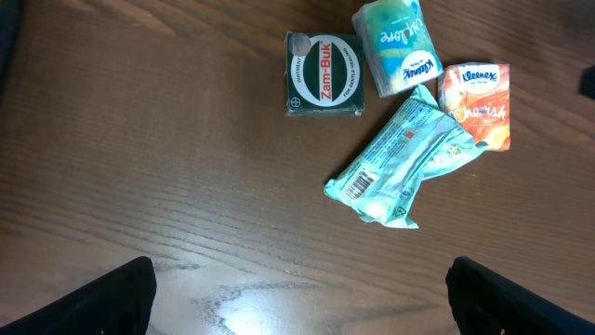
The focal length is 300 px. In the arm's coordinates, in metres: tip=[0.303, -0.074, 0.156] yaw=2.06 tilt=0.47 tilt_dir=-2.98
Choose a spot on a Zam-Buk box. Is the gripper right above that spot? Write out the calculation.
Zam-Buk box: pixel (323, 76)
Going straight down, the gripper lands at: (267, 205)
Error right in the image ≈ 0.043 m
Error up in the image ≈ 0.105 m
Image right, in the arm's axes = (cos(yaw), sin(yaw)) = (cos(2.06), sin(2.06)) = (-0.470, 0.883)
Image up, in the arm's axes = (-sin(yaw), cos(yaw)) = (-0.883, -0.470)
Move = error right × image right + error up × image up = 0.043 × (-0.470, 0.883) + 0.105 × (-0.883, -0.470) = (-0.113, -0.011) m
New position = tip + move = (0.303, -0.074) + (-0.113, -0.011) = (0.190, -0.085) m
Distance to move = √((-0.113)² + (-0.011)²) = 0.114 m
Lined up (within 0.02 m)? 0.114 ≥ 0.02, so no
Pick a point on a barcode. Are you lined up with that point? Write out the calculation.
Barcode: pixel (358, 186)
Going straight down, the gripper lands at: (267, 205)
Error right in the image ≈ 0.072 m
Error up in the image ≈ 0.018 m
Image right, in the arm's axes = (cos(yaw), sin(yaw)) = (cos(2.06), sin(2.06)) = (-0.470, 0.883)
Image up, in the arm's axes = (-sin(yaw), cos(yaw)) = (-0.883, -0.470)
Move = error right × image right + error up × image up = 0.072 × (-0.470, 0.883) + 0.018 × (-0.883, -0.470) = (-0.050, 0.055) m
New position = tip + move = (0.303, -0.074) + (-0.050, 0.055) = (0.253, -0.019) m
Distance to move = √((-0.050)² + 0.055²) = 0.074 m
Lined up (within 0.02 m)? 0.074 ≥ 0.02, so no
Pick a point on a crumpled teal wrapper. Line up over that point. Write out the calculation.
Crumpled teal wrapper: pixel (403, 153)
Going straight down, the gripper lands at: (267, 205)
Error right in the image ≈ 0.108 m
Error up in the image ≈ 0.046 m
Image right, in the arm's axes = (cos(yaw), sin(yaw)) = (cos(2.06), sin(2.06)) = (-0.470, 0.883)
Image up, in the arm's axes = (-sin(yaw), cos(yaw)) = (-0.883, -0.470)
Move = error right × image right + error up × image up = 0.108 × (-0.470, 0.883) + 0.046 × (-0.883, -0.470) = (-0.091, 0.074) m
New position = tip + move = (0.303, -0.074) + (-0.091, 0.074) = (0.212, 0.000) m
Distance to move = √((-0.091)² + 0.074²) = 0.117 m
Lined up to begin with (within 0.02 m)? 0.117 ≥ 0.02, so no
